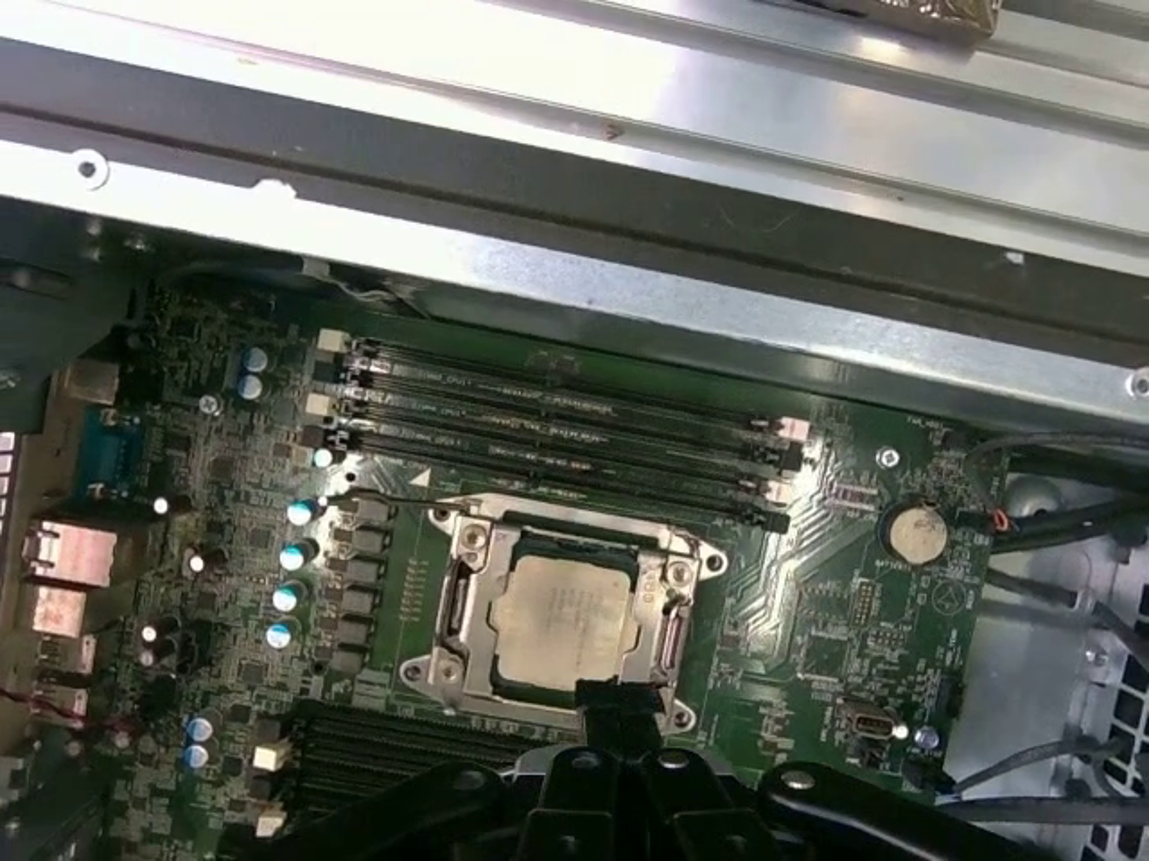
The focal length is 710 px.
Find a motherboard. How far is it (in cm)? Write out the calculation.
Pixel: (356, 530)
Opposite edges: (25, 552), (964, 656)
Span in the image = sqrt((964 - 25)**2 + (656 - 552)**2) = 945 px
Real span ~ 31.0 cm
Depth = focal length * real span / span in the image = 710 * 31.0 / 945 = 23.3 cm
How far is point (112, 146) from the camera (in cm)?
8.8
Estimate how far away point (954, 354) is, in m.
0.094
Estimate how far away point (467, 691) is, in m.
0.238
